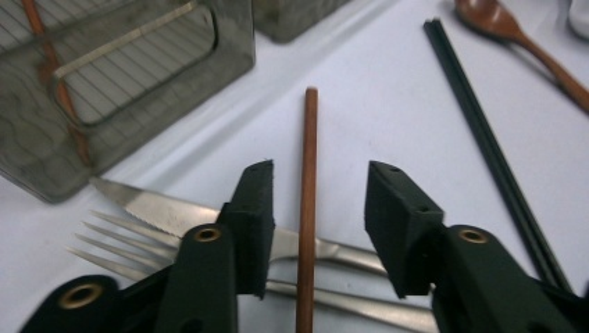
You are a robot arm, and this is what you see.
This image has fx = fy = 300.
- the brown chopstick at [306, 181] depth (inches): 6
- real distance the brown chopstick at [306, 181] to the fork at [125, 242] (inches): 4
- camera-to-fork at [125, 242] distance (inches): 6
